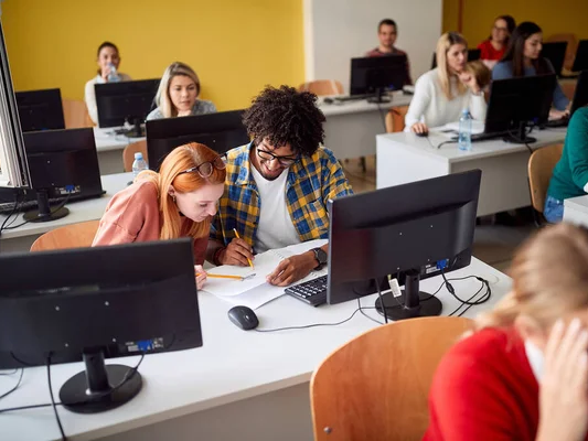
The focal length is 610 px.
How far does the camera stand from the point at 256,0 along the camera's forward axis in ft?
19.7

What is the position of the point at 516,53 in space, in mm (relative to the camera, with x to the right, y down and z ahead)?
(1634, -1225, 4453)

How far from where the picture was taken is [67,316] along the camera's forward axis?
51.0 inches

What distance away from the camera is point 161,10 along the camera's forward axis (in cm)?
576

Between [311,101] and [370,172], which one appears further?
[370,172]

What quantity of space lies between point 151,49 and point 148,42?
0.07 m

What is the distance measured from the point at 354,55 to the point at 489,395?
5.72 m

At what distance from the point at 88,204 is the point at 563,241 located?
2.34m

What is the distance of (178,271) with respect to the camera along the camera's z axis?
1.31 metres

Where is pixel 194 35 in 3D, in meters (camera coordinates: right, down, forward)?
(-0.97, -1.80, 5.93)

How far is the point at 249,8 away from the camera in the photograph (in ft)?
19.8

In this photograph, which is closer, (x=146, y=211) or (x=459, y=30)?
(x=146, y=211)

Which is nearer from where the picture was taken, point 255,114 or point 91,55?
point 255,114

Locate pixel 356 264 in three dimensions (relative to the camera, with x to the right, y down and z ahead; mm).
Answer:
(165, 114, 1595)

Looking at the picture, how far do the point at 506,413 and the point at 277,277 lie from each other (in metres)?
0.97

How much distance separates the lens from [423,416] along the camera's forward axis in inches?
53.8

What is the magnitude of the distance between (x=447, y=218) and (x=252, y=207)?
0.81 meters

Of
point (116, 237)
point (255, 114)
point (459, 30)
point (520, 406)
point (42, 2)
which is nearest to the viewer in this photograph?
point (520, 406)

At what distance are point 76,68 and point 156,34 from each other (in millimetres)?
808

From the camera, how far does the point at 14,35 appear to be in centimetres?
538

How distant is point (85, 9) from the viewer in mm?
5544

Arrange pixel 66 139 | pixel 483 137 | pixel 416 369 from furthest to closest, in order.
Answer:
pixel 483 137, pixel 66 139, pixel 416 369

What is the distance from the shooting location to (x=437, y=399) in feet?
3.37
